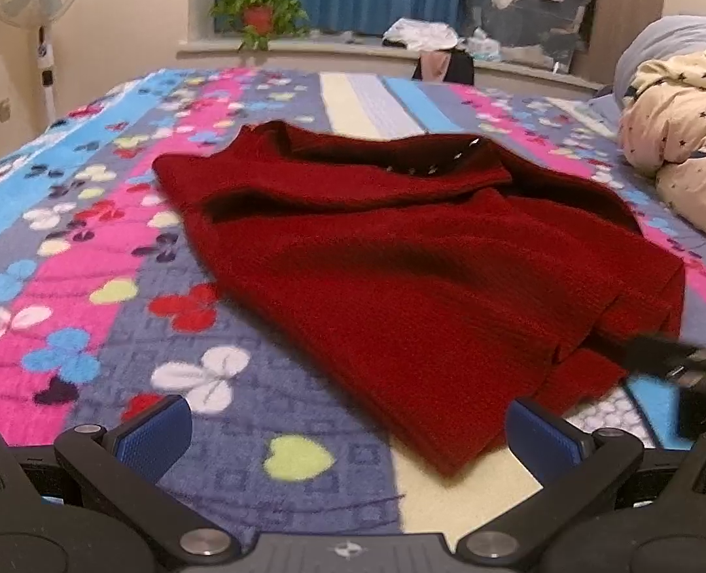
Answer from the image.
<question>Compared with the spot at pixel (x=318, y=21), is the spot at pixel (x=373, y=398) closer to the camera? Answer yes or no.</question>
<answer>yes</answer>
<question>If I'm looking through this camera, how far away is the spot at pixel (x=407, y=76)? Report lengths in inches.</question>
<answer>79.2 inches</answer>
<question>Measure the spot at pixel (x=24, y=382) to the spot at pixel (x=407, y=76), straight line. Report lengths in inches.</question>
<answer>80.4 inches</answer>
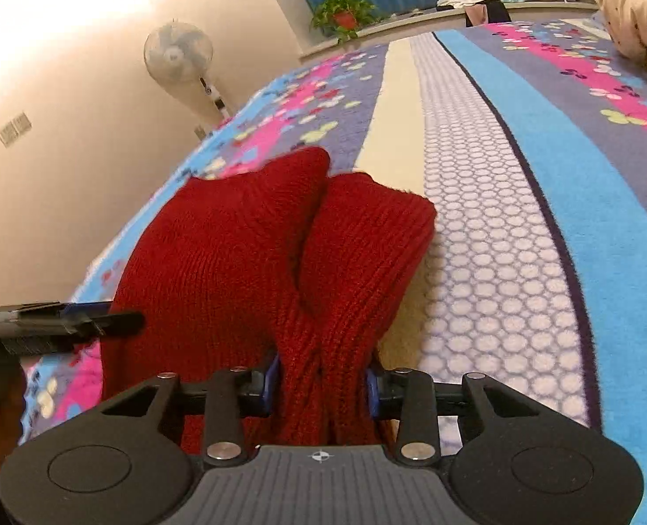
<question>Compared with the spot at pixel (x=592, y=155), is the spot at pixel (x=542, y=47) closer to the camera? Answer yes or no.</question>
<answer>no</answer>
<question>If I'm looking through this camera, how far away is the spot at pixel (x=355, y=330)? Report lengths in inches.</question>
<answer>5.5 inches</answer>
<question>Measure the spot at pixel (x=499, y=45) to the spot at pixel (x=542, y=47), straight line. Report lengths in inches.</question>
<answer>5.3 inches</answer>
